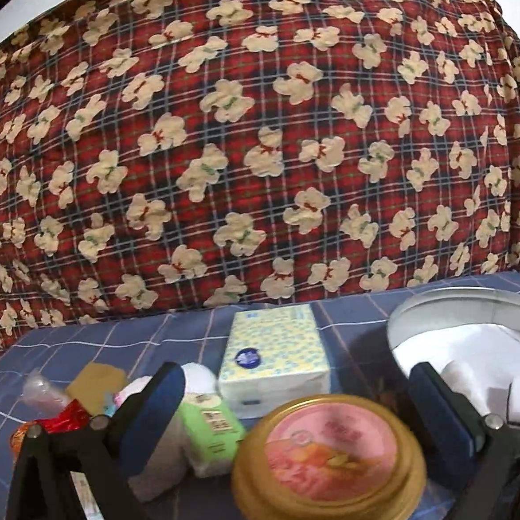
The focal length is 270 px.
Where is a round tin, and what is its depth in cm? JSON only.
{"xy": [499, 334], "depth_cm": 29.0}
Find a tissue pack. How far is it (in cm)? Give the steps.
Location: (275, 352)
Edges: (218, 374), (321, 340)
Apparent size = sqrt((321 - 218)**2 + (374 - 340)**2) = 108 px
True size ~ 9.8 cm
Distance = focal length * true size / apparent size = 270 * 9.8 / 108 = 24.5 cm
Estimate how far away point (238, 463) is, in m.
0.138
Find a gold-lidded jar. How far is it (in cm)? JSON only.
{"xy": [330, 467], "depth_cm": 12.3}
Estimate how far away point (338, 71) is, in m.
0.327
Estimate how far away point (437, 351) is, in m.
0.289
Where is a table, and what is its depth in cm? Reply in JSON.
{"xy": [95, 343], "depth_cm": 34.1}
